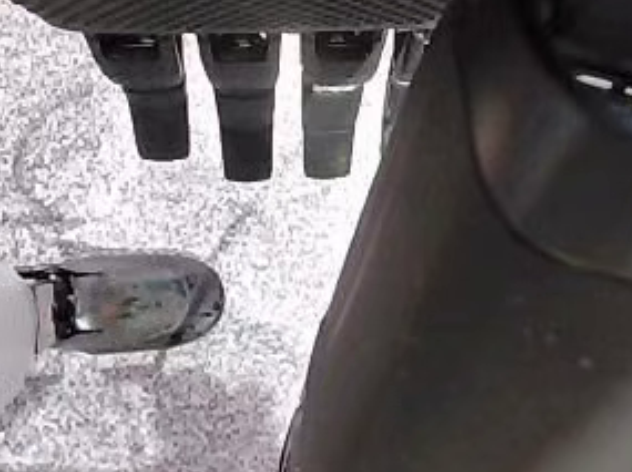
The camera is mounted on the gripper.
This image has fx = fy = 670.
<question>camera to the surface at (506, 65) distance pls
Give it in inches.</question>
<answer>2.0</answer>
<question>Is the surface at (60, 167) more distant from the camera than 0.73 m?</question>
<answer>No.</answer>
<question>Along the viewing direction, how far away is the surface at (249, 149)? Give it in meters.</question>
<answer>0.193</answer>
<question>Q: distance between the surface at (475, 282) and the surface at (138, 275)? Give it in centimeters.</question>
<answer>43.4</answer>
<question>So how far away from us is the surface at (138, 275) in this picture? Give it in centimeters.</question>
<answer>46.4</answer>
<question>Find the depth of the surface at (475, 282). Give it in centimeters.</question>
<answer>5.4</answer>
